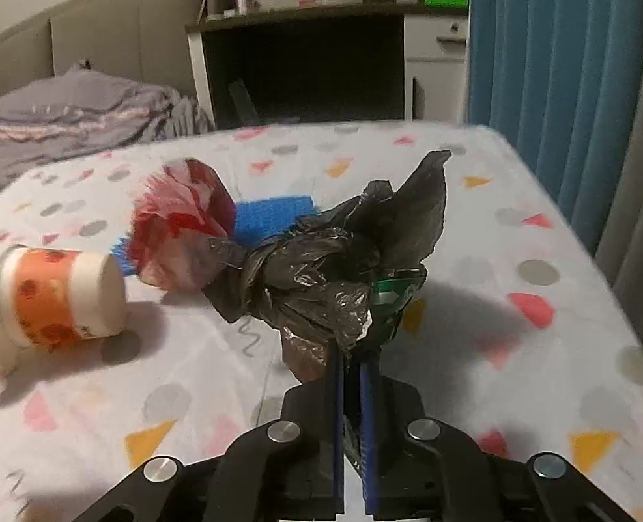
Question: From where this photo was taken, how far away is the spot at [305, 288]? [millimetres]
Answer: roughly 145mm

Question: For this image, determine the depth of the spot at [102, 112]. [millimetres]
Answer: roughly 1342mm

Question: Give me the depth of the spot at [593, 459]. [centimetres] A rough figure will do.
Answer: roughly 14cm

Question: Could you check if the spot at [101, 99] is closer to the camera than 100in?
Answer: yes

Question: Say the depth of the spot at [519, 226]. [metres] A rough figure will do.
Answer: roughly 0.31m

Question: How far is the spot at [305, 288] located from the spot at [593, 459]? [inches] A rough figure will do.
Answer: roughly 6in

